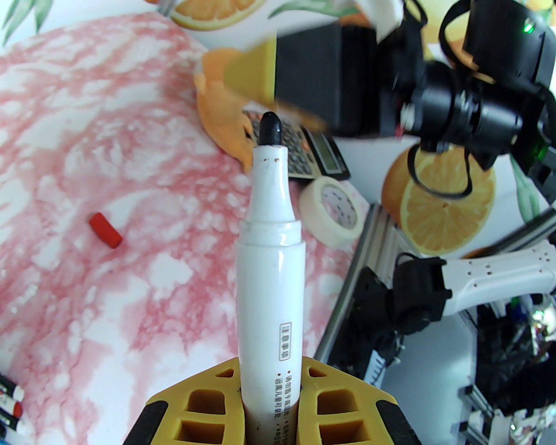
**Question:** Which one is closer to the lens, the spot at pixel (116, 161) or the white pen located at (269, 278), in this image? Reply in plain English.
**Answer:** The white pen located at (269, 278), it seems.

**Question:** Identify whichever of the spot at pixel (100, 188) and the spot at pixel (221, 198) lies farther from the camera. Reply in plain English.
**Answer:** The spot at pixel (221, 198), by depth.

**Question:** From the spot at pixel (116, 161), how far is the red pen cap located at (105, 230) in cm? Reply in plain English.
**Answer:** It's about 10.0 centimeters.

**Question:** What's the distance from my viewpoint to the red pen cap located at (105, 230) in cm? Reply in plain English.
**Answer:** The red pen cap located at (105, 230) sits about 25.3 centimeters away.

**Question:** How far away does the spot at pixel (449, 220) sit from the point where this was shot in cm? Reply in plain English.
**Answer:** 58.3 centimeters from the camera.

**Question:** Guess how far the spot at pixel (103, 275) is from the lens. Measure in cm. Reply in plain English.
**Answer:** Approximately 24.4 centimeters.

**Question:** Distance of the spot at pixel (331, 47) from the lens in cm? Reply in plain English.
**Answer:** It's roughly 12.2 centimeters from the lens.

